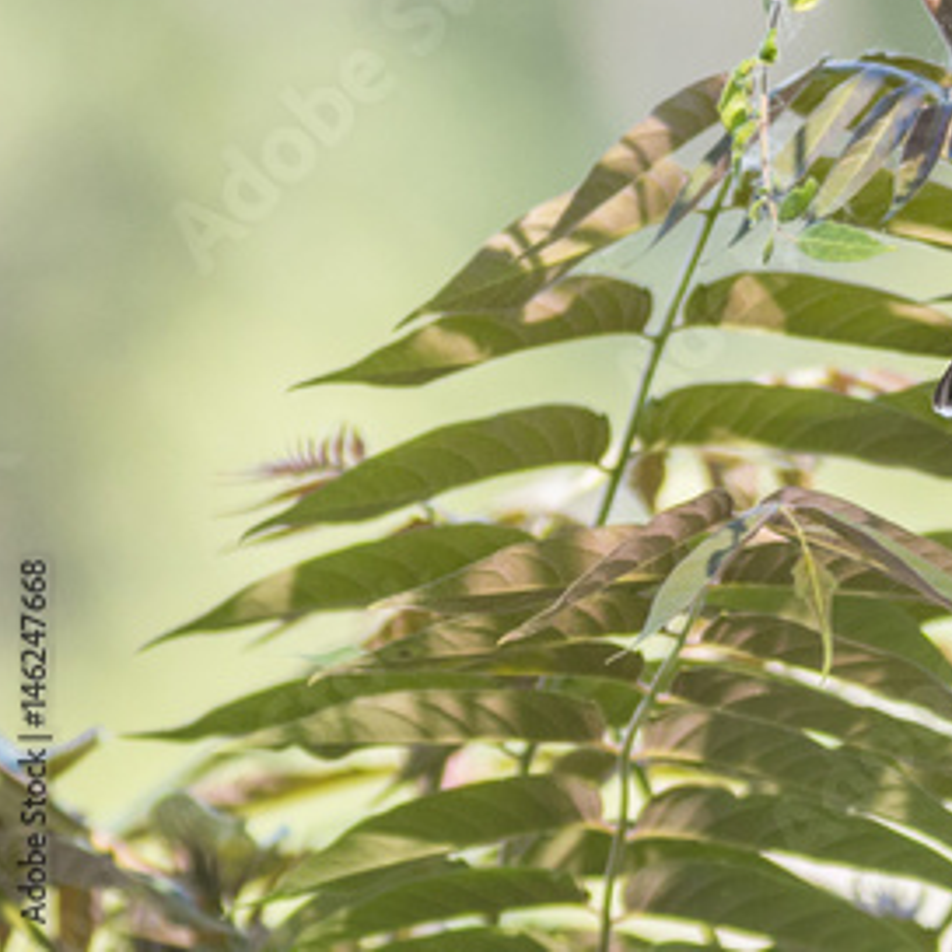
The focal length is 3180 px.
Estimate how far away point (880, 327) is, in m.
0.82
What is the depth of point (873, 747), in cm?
71.7
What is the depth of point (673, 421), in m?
0.81
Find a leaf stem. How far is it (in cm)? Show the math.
Pixel: (656, 358)
Opposite edges: (596, 523), (722, 183)
Size in pixels = √((722 − 596)² + (523 − 183)²) = 363 px
Physical size ≈ 9.1 cm
Depth = focal length × physical size ÷ size in pixels = 3180 × 9.1 ÷ 363 = 79.7 cm
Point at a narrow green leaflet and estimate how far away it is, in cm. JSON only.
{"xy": [817, 428], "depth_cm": 80.2}
